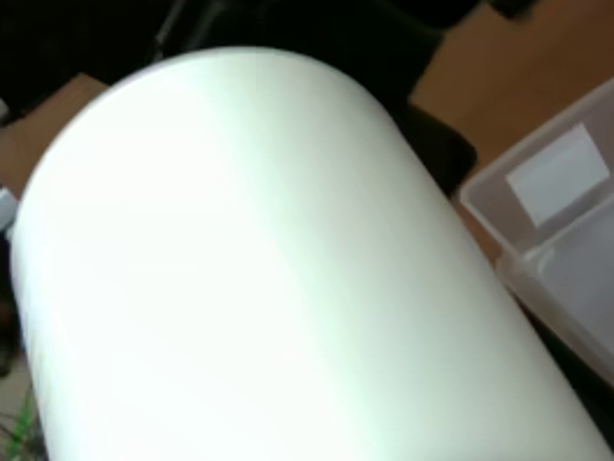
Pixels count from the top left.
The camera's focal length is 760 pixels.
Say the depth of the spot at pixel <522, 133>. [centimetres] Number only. 90.6
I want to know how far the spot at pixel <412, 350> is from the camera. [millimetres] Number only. 75
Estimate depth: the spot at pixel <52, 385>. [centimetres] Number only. 8.6
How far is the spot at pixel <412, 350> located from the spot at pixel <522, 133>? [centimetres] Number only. 87.4
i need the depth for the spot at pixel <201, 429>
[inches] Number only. 2.8
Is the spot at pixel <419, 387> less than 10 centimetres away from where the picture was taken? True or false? True.
